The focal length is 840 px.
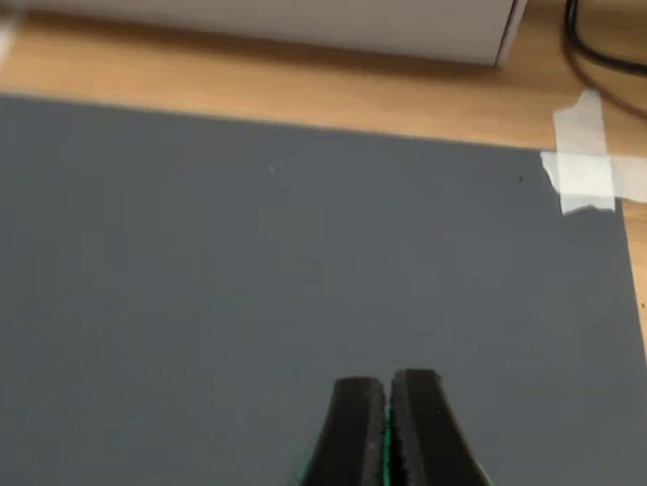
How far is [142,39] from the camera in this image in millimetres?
530

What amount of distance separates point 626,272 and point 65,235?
289 millimetres

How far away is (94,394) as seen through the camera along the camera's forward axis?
388 mm

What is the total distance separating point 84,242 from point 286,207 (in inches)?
4.13

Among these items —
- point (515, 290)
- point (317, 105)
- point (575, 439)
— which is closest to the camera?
point (575, 439)

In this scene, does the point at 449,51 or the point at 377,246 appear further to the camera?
the point at 449,51

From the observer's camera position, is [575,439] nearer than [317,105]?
Yes

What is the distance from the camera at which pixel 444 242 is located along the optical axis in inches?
17.20

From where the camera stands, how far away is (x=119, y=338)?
404mm

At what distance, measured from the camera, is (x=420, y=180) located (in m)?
0.462

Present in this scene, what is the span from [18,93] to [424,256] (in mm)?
260

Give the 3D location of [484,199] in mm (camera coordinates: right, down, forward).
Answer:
(88, -24, 454)

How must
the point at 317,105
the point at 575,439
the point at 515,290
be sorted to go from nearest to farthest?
the point at 575,439
the point at 515,290
the point at 317,105

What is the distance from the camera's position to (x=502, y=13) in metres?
0.489

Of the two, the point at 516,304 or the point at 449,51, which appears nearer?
the point at 516,304

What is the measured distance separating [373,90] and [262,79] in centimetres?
6.8

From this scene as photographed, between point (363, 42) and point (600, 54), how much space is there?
0.481 feet

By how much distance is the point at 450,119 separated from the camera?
493 millimetres

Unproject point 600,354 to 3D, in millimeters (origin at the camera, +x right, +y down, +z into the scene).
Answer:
(132, 53, 400)

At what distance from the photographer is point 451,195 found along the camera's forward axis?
0.455 metres

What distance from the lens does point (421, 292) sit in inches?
16.50

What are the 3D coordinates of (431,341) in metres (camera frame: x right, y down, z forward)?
(0.052, 0.047, 0.403)

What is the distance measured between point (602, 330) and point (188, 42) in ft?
0.997
